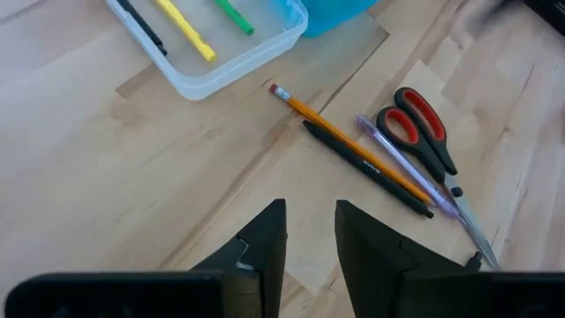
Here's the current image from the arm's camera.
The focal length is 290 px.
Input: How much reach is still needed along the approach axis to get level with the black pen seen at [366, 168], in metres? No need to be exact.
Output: 0.15 metres
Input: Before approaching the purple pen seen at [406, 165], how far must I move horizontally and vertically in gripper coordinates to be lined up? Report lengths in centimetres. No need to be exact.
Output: right: 11 centimetres, down: 4 centimetres
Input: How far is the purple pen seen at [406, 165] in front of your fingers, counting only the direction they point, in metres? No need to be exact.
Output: 0.16 metres
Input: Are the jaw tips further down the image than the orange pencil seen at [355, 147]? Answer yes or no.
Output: yes
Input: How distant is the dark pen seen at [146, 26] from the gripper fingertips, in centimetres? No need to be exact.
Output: 23 centimetres
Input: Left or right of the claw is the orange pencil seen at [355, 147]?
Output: right
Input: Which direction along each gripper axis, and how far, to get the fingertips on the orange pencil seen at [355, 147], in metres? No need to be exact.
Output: right: 0.05 metres, down: 0.02 metres, forward: 0.16 metres
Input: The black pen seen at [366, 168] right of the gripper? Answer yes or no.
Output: yes
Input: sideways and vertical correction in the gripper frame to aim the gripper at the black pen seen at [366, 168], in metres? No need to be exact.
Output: right: 0.06 metres, down: 0.04 metres
